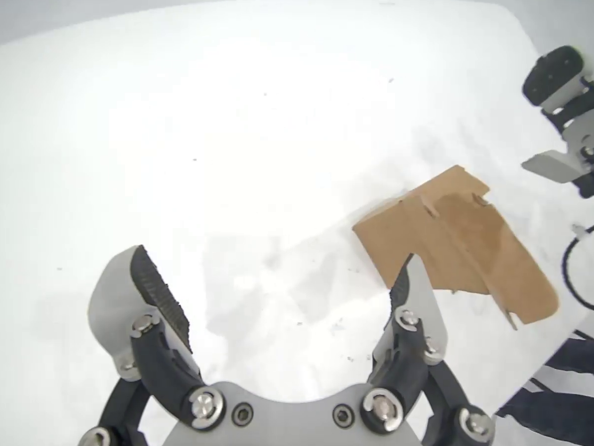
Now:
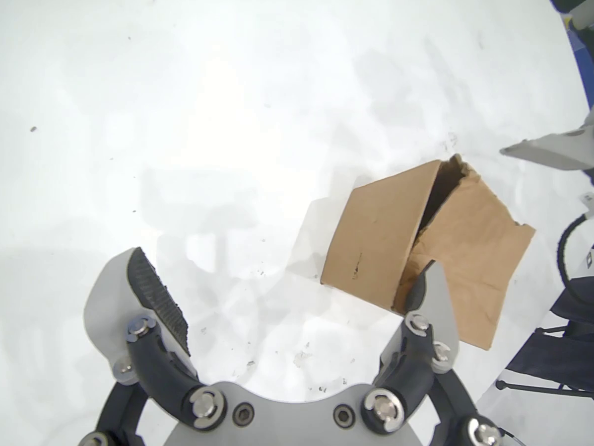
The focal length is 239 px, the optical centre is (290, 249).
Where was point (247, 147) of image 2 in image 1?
[310, 181]
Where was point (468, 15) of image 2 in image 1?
[469, 99]
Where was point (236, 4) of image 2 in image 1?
[310, 101]
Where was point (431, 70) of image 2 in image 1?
[439, 139]
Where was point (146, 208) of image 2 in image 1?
[249, 210]
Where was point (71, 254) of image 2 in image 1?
[203, 231]
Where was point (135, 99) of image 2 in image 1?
[250, 150]
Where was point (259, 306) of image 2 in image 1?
[309, 284]
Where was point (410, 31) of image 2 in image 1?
[422, 114]
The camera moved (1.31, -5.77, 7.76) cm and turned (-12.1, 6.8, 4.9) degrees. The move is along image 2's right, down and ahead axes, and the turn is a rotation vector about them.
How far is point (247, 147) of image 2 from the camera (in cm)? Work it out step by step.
Match in image 1: (310, 181)
Lens distortion: small
Corrected for the turn = (310, 181) rotated by (12.1, -6.8, -4.9) degrees = (273, 122)
Disparity in x = 273 - 247 = 26 px
Pixels from centre = 273 - 290 = -17 px
Depth = (focal length * move right - pixels from centre * move ahead) / disparity = (239 * 1.31 - (-17) * 7.76) / 26 = (313.09 - (-131.92)) / 26 = 445.01 / 26 = 17.1 cm
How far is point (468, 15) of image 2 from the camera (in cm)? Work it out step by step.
Match in image 1: (469, 99)
Lens distortion: too large to triangulate
Depth by eye ≈ 23.5 cm
